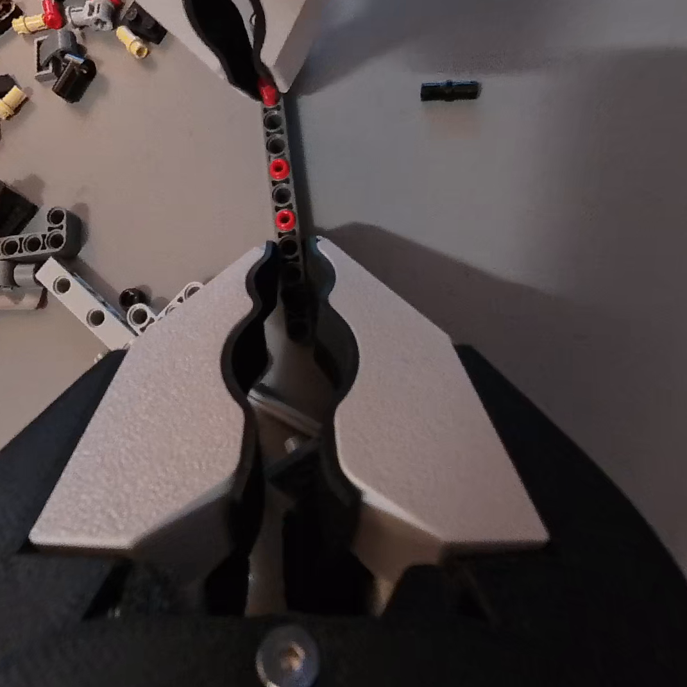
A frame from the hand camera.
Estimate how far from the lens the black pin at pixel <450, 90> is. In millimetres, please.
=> About 147 mm.
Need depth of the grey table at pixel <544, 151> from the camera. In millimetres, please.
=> About 148 mm.
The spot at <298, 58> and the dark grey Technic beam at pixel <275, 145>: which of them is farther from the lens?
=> The dark grey Technic beam at pixel <275, 145>.
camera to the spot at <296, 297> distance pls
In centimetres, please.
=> About 14.5 cm.
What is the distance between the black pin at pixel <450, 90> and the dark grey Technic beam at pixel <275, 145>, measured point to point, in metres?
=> About 0.053 m.
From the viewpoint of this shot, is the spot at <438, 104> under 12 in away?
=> Yep.
